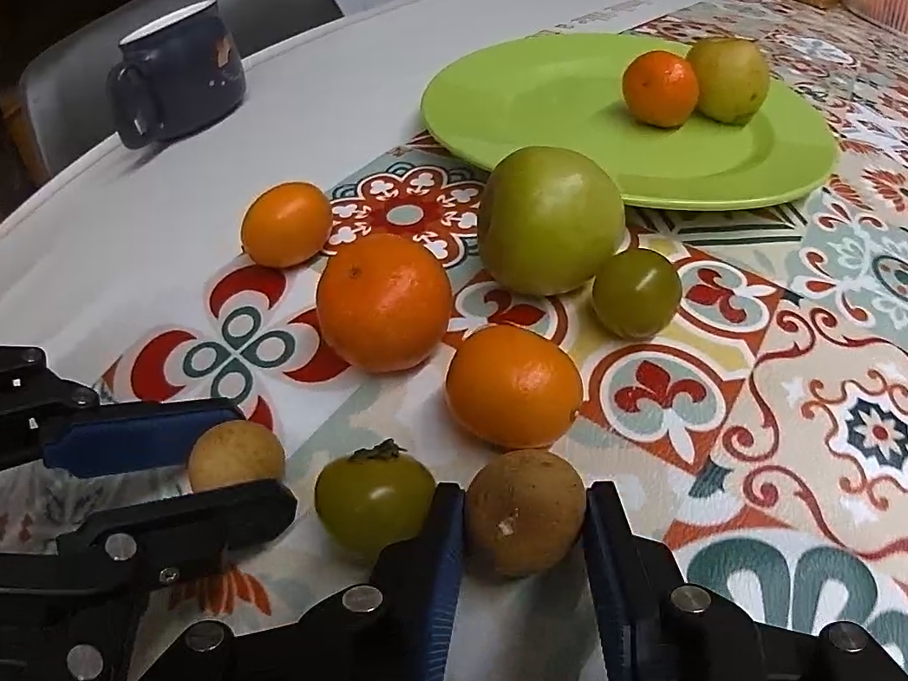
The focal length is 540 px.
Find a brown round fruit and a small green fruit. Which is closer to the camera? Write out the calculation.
Brown round fruit: pixel (526, 510), depth ≈ 10.4 cm
Small green fruit: pixel (636, 293), depth ≈ 15.3 cm
Compare the depths: 10.4 < 15.3
Answer: brown round fruit
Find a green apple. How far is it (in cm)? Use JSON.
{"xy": [552, 219], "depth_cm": 15.0}
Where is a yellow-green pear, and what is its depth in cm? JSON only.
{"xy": [730, 78], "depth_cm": 23.3}
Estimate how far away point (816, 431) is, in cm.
14.5
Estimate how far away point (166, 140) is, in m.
0.292
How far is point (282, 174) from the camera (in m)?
0.248
